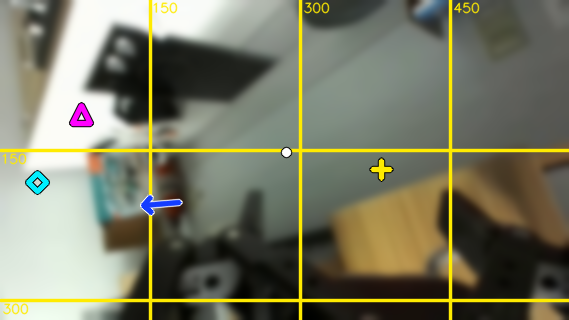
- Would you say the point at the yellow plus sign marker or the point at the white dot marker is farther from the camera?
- It's the point at the white dot marker.
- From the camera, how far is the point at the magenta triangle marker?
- Close to 101.4 cm.
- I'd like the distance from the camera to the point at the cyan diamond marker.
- About 127.0 cm from the camera.
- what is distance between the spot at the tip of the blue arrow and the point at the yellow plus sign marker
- I get 97.4 cm.
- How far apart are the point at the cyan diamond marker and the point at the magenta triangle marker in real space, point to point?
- 47.7 cm
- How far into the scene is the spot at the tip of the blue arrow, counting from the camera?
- I'd say 134.0 cm.
